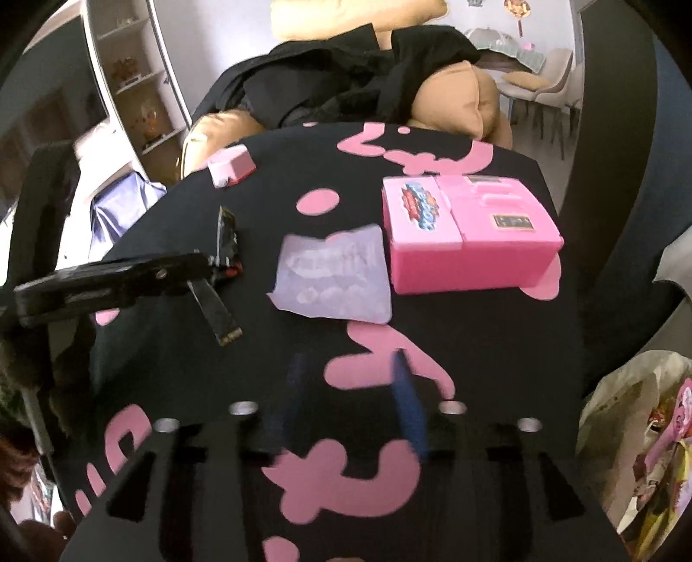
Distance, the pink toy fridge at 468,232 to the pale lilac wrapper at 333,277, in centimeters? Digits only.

9.0

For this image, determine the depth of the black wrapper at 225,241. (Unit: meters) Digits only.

0.203

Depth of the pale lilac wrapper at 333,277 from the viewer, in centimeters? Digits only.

17.7

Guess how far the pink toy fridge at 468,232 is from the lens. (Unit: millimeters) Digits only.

130

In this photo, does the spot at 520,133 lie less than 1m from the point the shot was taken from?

no

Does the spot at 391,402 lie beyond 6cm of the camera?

yes

